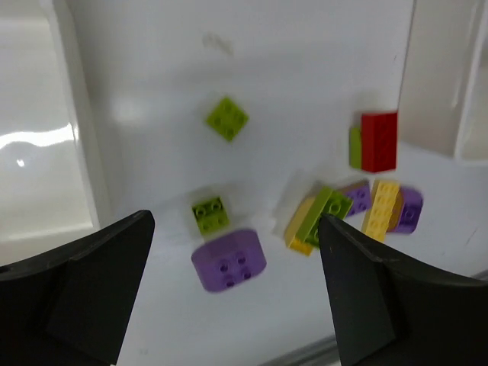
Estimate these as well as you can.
Prompt: Which side of the small purple brick near (412,197), right or left from the camera's view, is nearer to the small cube near (227,118) for a hand to reach in?
1) right 2) left
Response: 2

Prompt: If this photo were flipped top-to-bottom, would the small purple brick near (412,197) appear to the left or right of the small cube near (227,118)?
1) left 2) right
Response: 2

